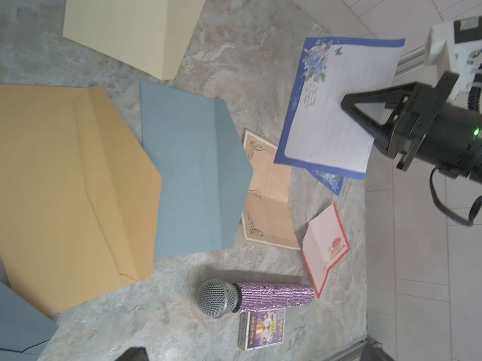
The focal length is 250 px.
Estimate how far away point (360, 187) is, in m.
0.68
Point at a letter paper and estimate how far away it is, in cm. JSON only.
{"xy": [331, 122], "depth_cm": 31.4}
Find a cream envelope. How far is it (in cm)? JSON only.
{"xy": [134, 24], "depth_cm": 32.1}
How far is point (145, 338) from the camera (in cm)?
31.9
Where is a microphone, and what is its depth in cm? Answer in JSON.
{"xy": [256, 297], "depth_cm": 38.6}
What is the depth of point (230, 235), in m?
0.41
